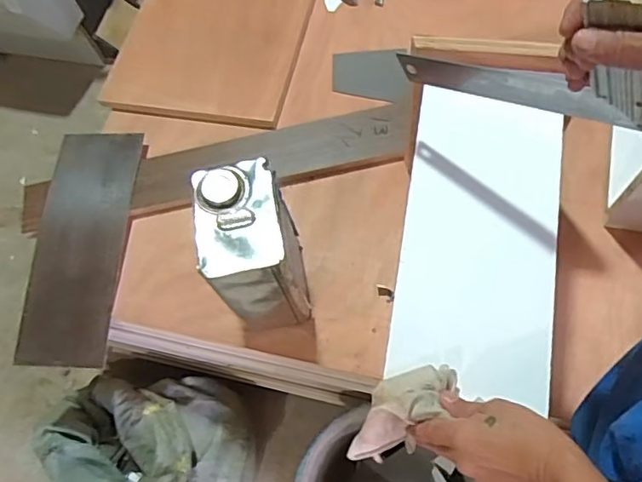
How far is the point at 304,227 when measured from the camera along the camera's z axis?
0.927 m

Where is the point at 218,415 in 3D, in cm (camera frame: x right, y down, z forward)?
(-19.3, 32.8, 105.1)

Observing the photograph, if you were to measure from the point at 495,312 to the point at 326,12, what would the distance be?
79.0 cm

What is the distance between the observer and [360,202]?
3.080 feet

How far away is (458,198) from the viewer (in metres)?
0.615

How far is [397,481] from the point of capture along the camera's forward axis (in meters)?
1.009

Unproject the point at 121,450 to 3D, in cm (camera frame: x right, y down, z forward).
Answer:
(-36.9, 38.7, 103.3)

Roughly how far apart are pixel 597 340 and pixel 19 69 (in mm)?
1646

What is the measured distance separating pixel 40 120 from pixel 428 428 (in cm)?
154.0

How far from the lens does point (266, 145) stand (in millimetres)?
979

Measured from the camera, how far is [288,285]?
0.716 meters

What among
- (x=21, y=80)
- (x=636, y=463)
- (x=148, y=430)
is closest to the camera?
(x=636, y=463)

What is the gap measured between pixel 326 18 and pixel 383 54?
14.7 cm

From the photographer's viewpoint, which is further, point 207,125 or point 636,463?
point 207,125

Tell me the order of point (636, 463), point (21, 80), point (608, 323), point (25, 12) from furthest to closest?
point (21, 80)
point (25, 12)
point (608, 323)
point (636, 463)

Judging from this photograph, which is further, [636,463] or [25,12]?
[25,12]

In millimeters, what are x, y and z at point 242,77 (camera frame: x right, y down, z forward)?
(-152, -316, 1075)

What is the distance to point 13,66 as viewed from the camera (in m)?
1.617

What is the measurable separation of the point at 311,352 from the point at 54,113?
1.243 meters

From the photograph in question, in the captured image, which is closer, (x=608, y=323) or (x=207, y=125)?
(x=608, y=323)

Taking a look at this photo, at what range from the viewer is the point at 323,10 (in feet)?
3.712

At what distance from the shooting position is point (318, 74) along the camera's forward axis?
1.069 m

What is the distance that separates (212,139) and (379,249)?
1.216ft
